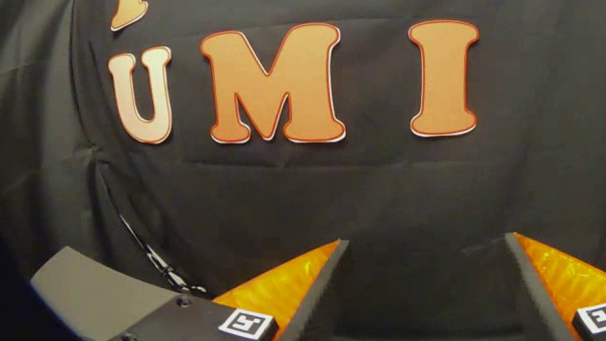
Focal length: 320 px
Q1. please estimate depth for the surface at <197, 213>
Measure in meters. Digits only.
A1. 1.022

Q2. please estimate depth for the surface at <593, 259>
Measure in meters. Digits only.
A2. 0.671

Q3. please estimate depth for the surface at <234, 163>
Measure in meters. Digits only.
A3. 0.889

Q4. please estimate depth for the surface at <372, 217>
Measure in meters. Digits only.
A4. 0.831

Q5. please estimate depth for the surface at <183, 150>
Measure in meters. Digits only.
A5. 0.934

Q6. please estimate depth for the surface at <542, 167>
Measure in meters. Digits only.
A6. 0.651

